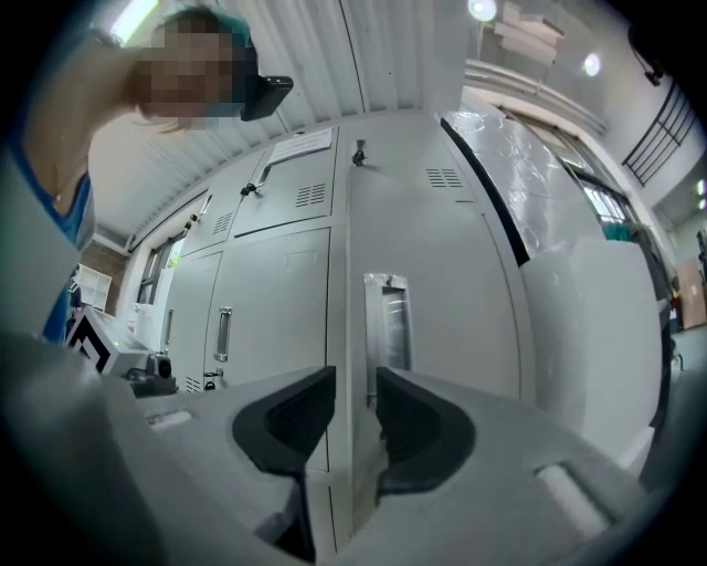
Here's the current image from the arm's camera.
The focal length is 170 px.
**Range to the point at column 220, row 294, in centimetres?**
Roughly 31.2cm.

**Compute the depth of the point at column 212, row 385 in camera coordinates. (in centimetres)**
About 22.7cm.

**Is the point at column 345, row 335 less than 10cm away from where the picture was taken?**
no

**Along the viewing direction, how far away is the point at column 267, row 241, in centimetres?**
Somewhere near 32.7cm.

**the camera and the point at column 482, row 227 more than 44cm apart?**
no

